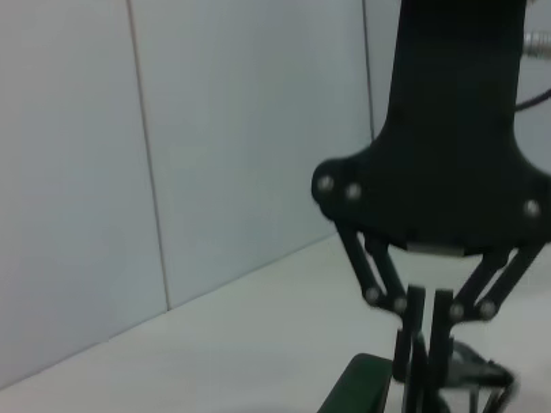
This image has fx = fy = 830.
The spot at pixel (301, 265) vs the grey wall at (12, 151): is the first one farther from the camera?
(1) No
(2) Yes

2

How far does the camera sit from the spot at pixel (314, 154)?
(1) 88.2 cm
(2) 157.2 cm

1

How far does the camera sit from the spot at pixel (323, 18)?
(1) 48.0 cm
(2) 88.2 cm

2

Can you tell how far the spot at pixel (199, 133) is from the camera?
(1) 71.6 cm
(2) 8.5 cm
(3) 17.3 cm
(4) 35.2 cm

1

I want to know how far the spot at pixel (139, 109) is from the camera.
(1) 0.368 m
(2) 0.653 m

2

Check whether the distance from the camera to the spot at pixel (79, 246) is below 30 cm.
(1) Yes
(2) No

2

